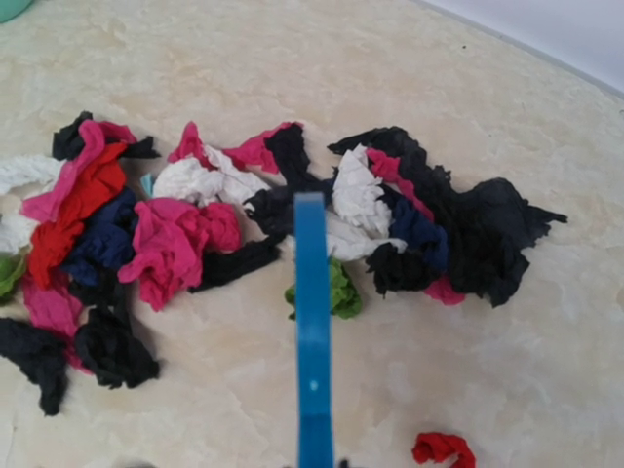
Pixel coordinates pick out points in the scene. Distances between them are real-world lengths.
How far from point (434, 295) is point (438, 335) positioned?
2.6cm

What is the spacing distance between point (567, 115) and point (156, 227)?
37.2 cm

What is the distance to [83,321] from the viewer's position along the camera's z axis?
0.898ft

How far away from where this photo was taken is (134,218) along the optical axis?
0.297m

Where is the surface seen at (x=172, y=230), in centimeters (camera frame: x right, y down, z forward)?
(-7.7, -0.2, 27.9)

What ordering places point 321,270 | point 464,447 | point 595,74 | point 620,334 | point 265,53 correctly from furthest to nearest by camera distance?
point 595,74
point 265,53
point 620,334
point 464,447
point 321,270

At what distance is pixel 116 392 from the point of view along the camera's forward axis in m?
0.260

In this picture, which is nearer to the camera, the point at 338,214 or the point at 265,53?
the point at 338,214

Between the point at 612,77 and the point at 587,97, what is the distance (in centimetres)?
7.2

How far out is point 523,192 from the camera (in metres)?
0.366

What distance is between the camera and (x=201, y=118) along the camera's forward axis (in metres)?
0.370

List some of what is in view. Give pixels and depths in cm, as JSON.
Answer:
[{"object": "brush", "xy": [312, 311], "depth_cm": 10.9}]

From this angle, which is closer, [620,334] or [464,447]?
[464,447]

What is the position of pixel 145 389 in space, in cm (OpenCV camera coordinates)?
(-9.0, 8.6, 26.3)

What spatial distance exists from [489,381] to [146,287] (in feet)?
0.697

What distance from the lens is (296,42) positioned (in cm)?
42.9

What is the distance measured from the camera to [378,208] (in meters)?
0.320

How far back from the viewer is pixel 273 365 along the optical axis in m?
0.279
